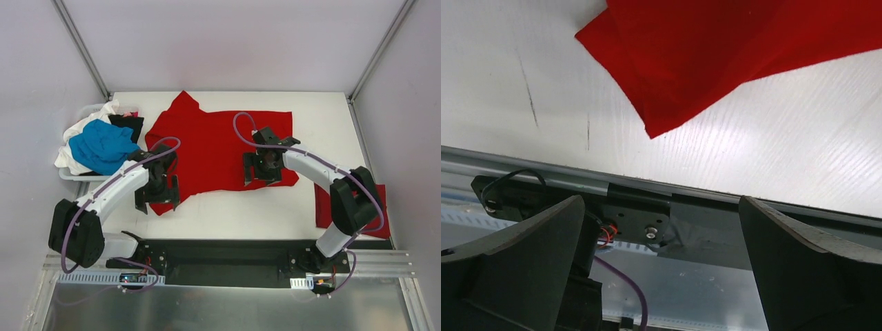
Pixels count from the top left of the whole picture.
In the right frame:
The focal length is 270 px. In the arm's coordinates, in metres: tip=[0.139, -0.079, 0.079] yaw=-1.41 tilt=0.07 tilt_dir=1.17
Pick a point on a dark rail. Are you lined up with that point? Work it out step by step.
Dark rail: at (647, 213)
Where the gripper would land: (663, 120)
Error right in the picture ≈ -0.015 m
Error up in the picture ≈ -0.119 m
Picture right, in the arm's axes = (cos(yaw), sin(yaw)) = (cos(-1.41), sin(-1.41)) = (0.160, -0.987)
Picture up, in the arm's axes = (-sin(yaw), cos(yaw)) = (0.987, 0.160)
Move = error right * picture right + error up * picture up = -0.015 * (0.160, -0.987) + (-0.119) * (0.987, 0.160) = (-0.120, -0.004) m
Goal = tip + move = (0.139, -0.079) + (-0.120, -0.004) = (0.019, -0.083) m
Distance to move = sqrt((-0.120)^2 + (-0.004)^2) = 0.120 m
Lined up (within 0.02 m)? 0.120 >= 0.02, so no
